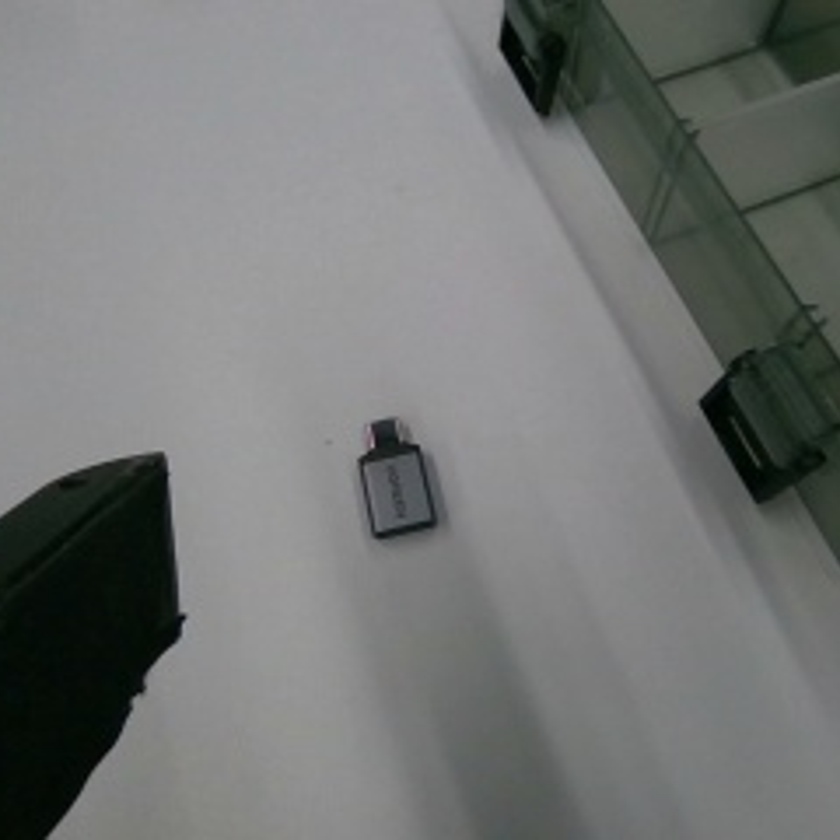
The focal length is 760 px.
Operator: What is the longest dimension of the small dark adapter at column 393, row 474 (centimetres)? A rough figure will do.
Robot: 3
Operator: Camera distance of the small dark adapter at column 393, row 474 (centimetres)? A rough figure will do.
Robot: 17
